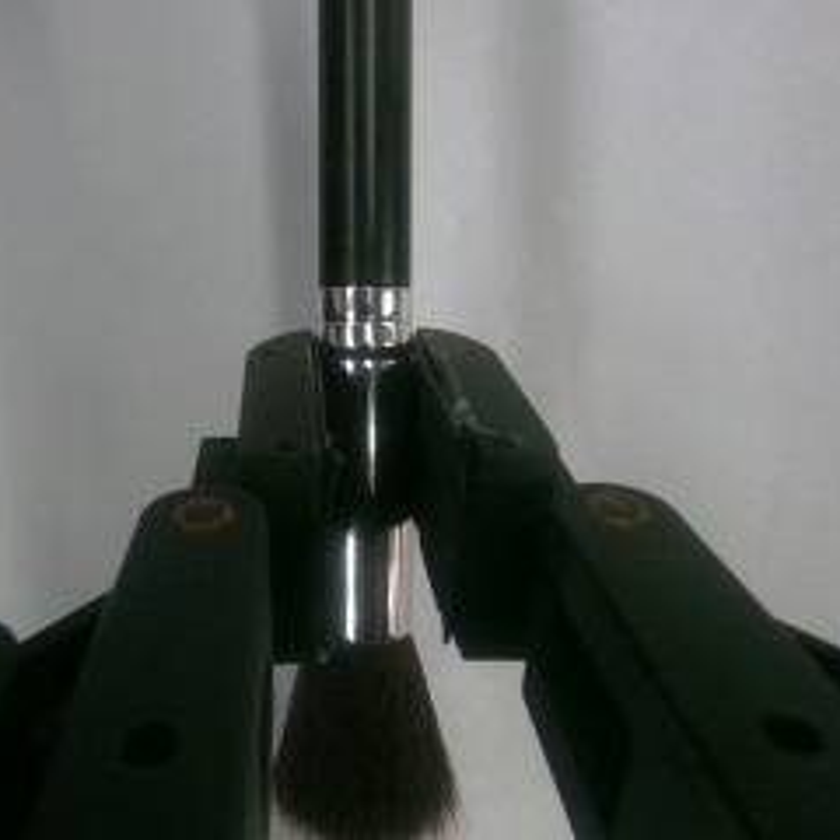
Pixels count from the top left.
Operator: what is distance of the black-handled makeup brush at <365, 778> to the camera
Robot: approximately 9.0 cm
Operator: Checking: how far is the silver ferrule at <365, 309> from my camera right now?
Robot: approximately 8.6 cm
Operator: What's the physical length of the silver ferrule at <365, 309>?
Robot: approximately 1.0 cm
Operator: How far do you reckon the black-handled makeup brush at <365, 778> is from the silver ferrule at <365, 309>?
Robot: approximately 5.5 cm
